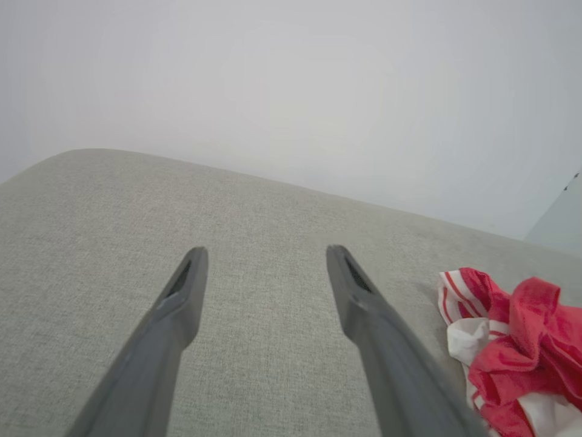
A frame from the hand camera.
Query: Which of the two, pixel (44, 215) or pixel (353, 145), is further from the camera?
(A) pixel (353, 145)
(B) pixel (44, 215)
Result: (A) pixel (353, 145)
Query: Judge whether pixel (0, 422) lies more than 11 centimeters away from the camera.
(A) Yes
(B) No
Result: (A) Yes
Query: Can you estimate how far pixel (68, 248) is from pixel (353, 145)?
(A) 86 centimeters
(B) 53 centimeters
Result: (B) 53 centimeters
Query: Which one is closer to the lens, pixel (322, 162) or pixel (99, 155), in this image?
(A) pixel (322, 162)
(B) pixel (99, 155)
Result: (B) pixel (99, 155)
